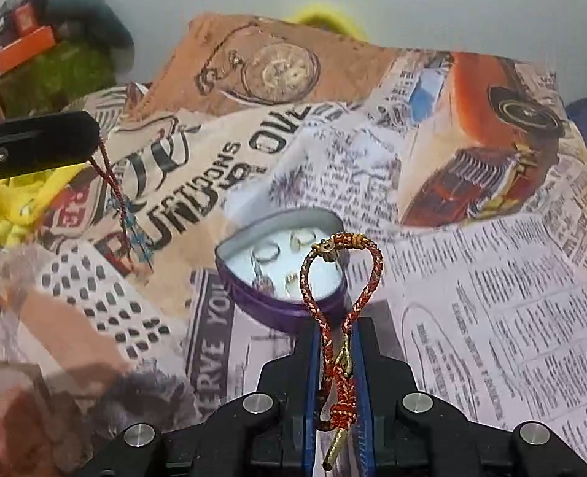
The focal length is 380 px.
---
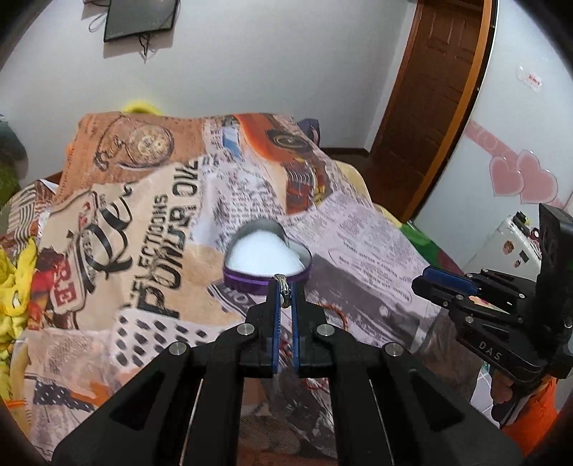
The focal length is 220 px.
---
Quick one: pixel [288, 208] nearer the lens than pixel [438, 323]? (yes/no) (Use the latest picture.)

No.

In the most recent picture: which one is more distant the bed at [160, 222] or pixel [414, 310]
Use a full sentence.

Seen from the camera, of the bed at [160, 222] and pixel [414, 310] the further one is the bed at [160, 222].

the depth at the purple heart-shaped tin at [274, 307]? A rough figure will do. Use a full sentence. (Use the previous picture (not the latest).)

The scene depth at the purple heart-shaped tin at [274, 307] is 10 inches.

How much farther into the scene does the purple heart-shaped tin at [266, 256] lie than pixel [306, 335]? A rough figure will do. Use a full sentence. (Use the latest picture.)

Depth-wise, the purple heart-shaped tin at [266, 256] exceeds pixel [306, 335] by 7 inches.

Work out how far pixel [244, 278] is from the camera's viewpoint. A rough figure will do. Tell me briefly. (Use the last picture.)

The scene depth at pixel [244, 278] is 9 inches.

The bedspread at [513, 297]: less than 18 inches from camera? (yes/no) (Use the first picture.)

Yes.

